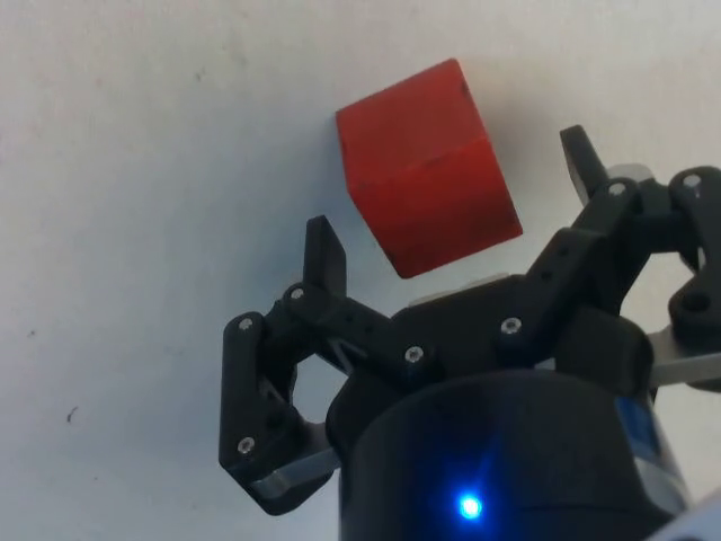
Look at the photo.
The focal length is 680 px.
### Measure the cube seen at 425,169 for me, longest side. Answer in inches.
3 inches

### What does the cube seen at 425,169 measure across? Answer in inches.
2 inches

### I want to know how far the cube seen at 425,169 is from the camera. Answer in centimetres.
22 centimetres

